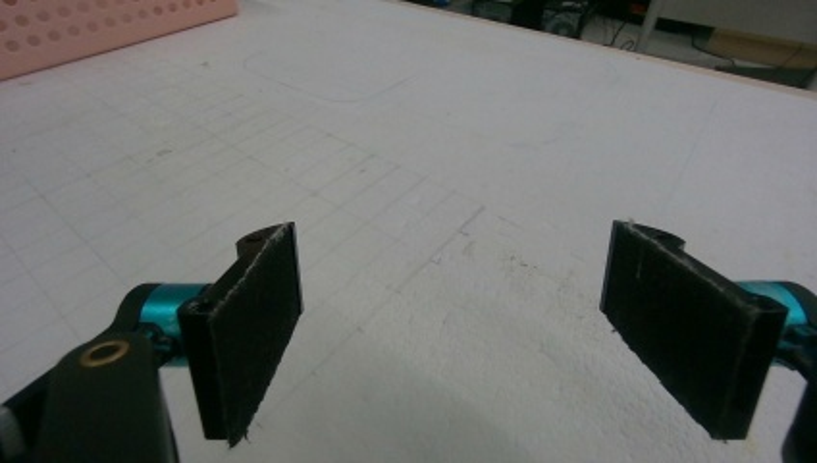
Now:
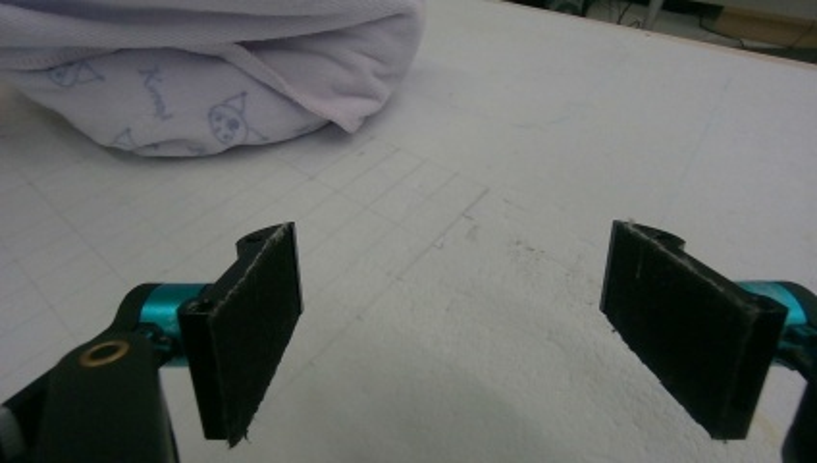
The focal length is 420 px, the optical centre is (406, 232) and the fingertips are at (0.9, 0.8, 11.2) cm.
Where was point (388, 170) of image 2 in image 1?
[387, 187]
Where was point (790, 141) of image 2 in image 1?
[772, 163]
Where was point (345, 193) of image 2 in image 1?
[347, 209]
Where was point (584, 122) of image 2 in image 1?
[576, 142]
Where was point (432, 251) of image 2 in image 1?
[430, 266]
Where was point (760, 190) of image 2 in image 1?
[743, 208]
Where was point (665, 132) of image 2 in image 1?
[654, 152]
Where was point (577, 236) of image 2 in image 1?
[568, 252]
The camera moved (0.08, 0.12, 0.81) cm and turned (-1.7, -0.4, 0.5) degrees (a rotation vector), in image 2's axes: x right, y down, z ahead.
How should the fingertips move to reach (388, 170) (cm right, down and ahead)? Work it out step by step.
Match in image 1: (387, 187)
Lens distortion: small
Corrected for the turn = (387, 187) rotated by (1.7, 0.4, -0.5) degrees = (389, 175)
Disparity in y = 175 - 170 = 5 px, too small to triangulate
Depth ≈ 22.3 cm
Right of the camera = (x - centre x) · depth / focal length = (388 - 406) · 22.3 / 420 = -1.0 cm
Down from the camera = (y - centre y) · depth / focal length = (170 - 232) · 22.3 / 420 = -3.3 cm
Offset = (right, down, depth) - fingertips = (-1.0, -3.3, 22.3) - (0.9, 0.8, 11.2) = (-1.9, -4.1, 11.1) cm
Between the fingers? no
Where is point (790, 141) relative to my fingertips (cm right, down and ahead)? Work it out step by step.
Match in image 1: (772, 163)
Lens distortion: small
Corrected for the turn = (772, 163) rotated by (1.7, 0.4, -0.5) degrees = (779, 146)
Disparity in x = 779 - 790 = -11 px
Pixels from centre = 779 - 406 = 373 px
Depth = (focal length · move right - pixels from centre · move ahead) / disparity = (420 · 0.08 - 373 · 0.81) / (-11) = (33.6 - 302.13) / (-11) = -268.53 / (-11) = 24.4 cm
Right of the camera ≈ 22.6 cm
Down from the camera ≈ -5.3 cm
Offset = (right, down, depth) - fingertips = (22.6, -5.3, 24.4) - (0.9, 0.8, 11.2) = (21.7, -6.1, 13.2) cm
Between the fingers? no
